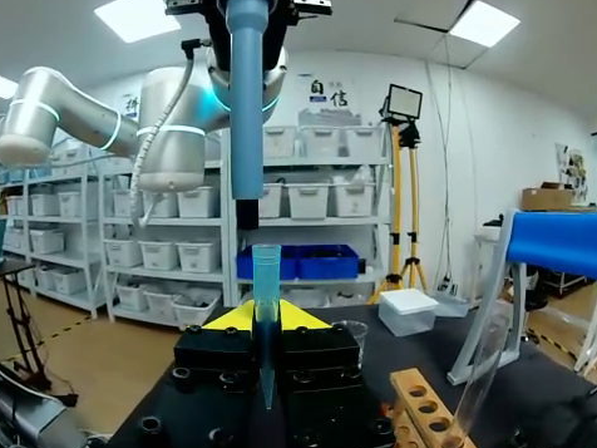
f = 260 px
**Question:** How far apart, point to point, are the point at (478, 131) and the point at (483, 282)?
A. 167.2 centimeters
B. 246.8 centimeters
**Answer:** A

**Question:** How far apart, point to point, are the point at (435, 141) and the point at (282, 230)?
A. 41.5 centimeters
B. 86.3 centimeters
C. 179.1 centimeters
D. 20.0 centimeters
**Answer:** C

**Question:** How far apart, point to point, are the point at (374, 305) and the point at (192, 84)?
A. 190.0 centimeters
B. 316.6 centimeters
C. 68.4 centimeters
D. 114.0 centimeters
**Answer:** C

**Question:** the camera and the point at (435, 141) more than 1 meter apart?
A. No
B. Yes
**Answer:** B

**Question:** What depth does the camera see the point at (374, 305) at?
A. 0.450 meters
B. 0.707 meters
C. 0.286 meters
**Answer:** B

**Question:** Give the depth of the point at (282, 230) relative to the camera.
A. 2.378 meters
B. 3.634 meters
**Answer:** A

